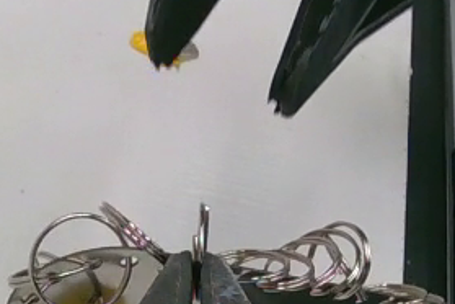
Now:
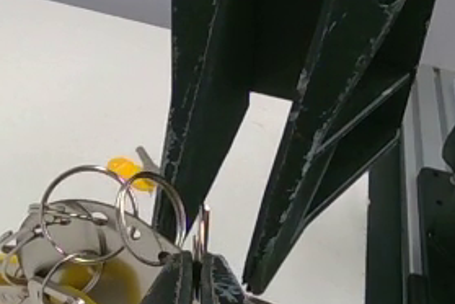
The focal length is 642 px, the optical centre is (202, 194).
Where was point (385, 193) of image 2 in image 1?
[429, 61]
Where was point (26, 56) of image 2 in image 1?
out of view
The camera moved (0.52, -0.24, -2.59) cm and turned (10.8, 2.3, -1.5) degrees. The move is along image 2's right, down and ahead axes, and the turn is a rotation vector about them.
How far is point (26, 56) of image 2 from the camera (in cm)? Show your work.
Match in image 1: out of view, so can't triangulate
Depth: about 66.6 cm
